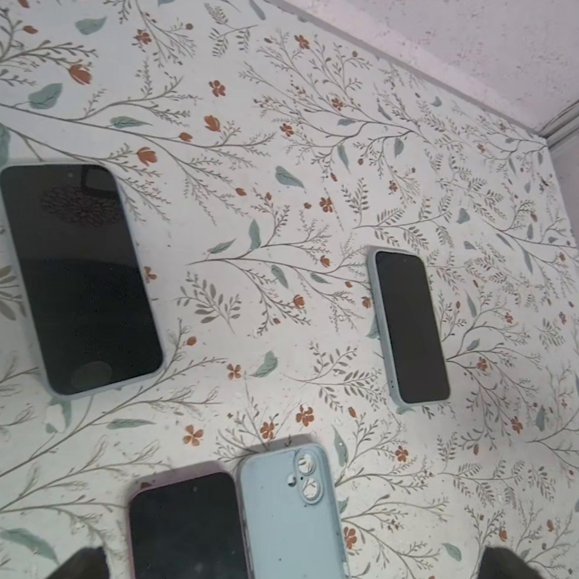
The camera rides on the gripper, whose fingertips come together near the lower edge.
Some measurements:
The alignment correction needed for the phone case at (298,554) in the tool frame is 0.6 cm to the right and 17.6 cm down.
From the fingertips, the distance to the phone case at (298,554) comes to 22.3 cm.
